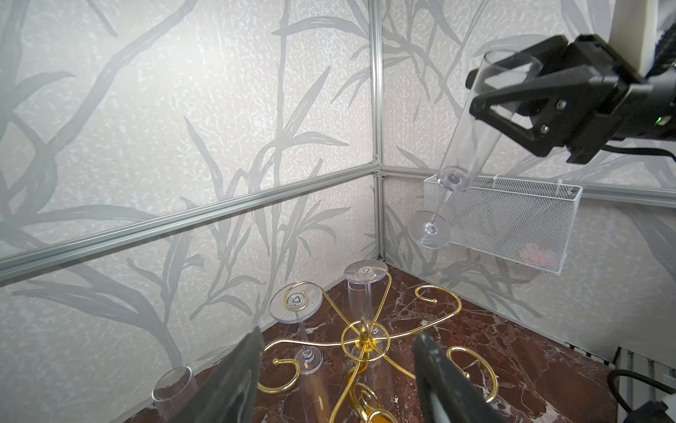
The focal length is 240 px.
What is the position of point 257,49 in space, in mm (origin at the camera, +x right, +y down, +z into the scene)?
(-205, -390, 615)

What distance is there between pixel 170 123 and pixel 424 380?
643 mm

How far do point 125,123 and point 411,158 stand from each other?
0.816 meters

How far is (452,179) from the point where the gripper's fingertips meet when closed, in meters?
0.267

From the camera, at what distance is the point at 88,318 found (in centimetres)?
49.4

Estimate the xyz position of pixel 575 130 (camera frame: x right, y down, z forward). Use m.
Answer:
(0.198, -0.062, 0.196)

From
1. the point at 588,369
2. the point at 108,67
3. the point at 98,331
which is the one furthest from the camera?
the point at 588,369

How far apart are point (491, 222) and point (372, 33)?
0.719 m

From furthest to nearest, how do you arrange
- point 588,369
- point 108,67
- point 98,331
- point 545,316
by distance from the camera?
point 545,316 → point 588,369 → point 98,331 → point 108,67

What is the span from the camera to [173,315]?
0.600 m

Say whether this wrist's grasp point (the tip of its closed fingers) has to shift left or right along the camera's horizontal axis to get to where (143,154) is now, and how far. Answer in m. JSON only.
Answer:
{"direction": "left", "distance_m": 0.414}

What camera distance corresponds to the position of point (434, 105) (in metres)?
0.773

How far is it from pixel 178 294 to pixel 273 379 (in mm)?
311

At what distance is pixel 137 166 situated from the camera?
1.651 feet

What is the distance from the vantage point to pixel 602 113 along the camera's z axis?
0.599ft

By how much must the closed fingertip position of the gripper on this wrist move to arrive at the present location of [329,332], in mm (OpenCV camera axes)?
(-22, 289, 613)

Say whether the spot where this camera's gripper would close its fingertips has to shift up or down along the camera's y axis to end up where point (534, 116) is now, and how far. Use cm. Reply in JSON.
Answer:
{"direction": "up", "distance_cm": 14.2}

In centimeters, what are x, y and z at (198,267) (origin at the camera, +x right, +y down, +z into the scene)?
(-36.3, 13.9, 61.9)

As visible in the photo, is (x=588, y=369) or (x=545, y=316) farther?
(x=545, y=316)

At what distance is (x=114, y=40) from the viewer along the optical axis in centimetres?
44.7

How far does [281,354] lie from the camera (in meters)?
0.651

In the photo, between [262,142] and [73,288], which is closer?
[73,288]

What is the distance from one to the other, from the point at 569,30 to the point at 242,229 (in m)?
0.895

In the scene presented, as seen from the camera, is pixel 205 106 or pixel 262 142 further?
pixel 262 142

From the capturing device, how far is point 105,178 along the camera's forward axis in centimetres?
47.4

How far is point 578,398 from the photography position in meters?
0.492

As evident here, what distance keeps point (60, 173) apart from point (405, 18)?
0.956 metres
